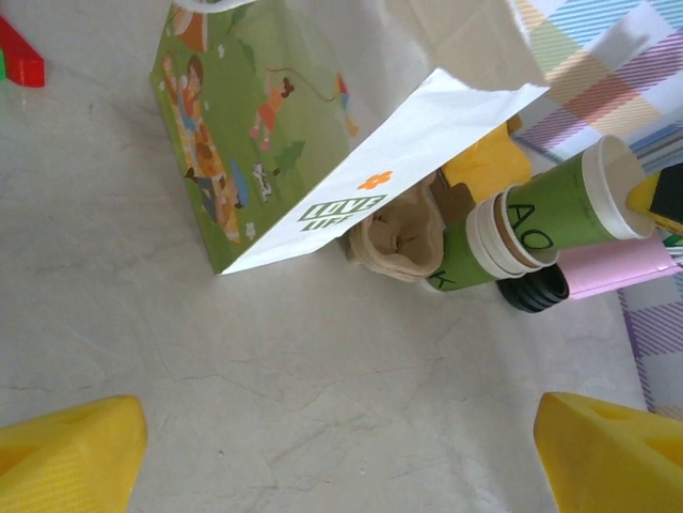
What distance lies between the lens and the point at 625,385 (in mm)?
693

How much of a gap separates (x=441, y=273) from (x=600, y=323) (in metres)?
0.425

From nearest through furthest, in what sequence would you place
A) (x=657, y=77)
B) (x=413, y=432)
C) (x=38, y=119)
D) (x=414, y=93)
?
(x=414, y=93)
(x=38, y=119)
(x=413, y=432)
(x=657, y=77)

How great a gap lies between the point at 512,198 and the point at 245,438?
323 millimetres

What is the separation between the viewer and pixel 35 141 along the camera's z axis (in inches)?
12.92

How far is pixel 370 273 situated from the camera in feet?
1.545

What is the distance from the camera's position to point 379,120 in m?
0.198

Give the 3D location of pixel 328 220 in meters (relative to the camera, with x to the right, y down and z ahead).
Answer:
(-0.006, -0.029, 0.327)

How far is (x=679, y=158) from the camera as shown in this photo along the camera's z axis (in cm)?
79.6

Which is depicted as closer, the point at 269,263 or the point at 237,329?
the point at 237,329

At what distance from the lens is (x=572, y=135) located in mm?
806

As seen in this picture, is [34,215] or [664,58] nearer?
[34,215]

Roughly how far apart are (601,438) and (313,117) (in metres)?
0.203

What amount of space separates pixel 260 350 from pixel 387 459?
16.6 centimetres

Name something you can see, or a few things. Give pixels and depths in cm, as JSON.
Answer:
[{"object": "raised cup", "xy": [582, 197], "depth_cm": 33.7}, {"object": "white paper bag", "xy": [320, 159], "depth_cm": 23.6}]

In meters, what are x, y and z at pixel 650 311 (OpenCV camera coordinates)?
(0.600, 0.102, 0.789)

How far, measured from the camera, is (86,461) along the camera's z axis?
0.074m

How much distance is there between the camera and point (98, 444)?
7.7 centimetres
